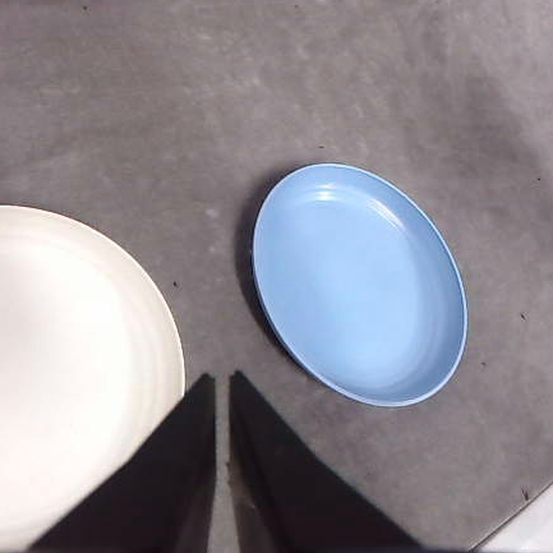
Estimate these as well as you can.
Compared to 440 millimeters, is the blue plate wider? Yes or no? No.
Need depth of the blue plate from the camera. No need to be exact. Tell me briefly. Relative to the camera, the blue plate sits at a depth of 474 millimeters.
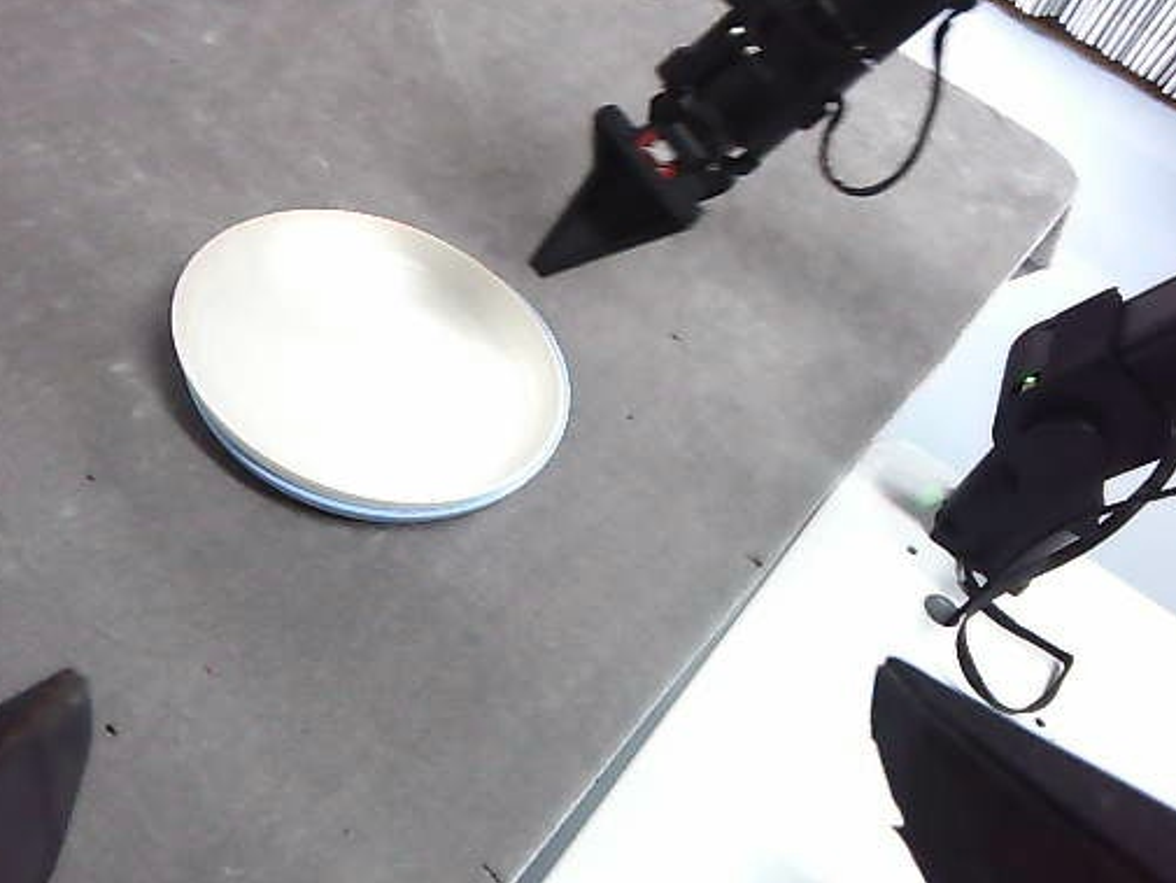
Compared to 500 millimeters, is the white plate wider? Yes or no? No.
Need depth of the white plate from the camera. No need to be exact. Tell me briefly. Relative to the camera, the white plate sits at a depth of 550 millimeters.
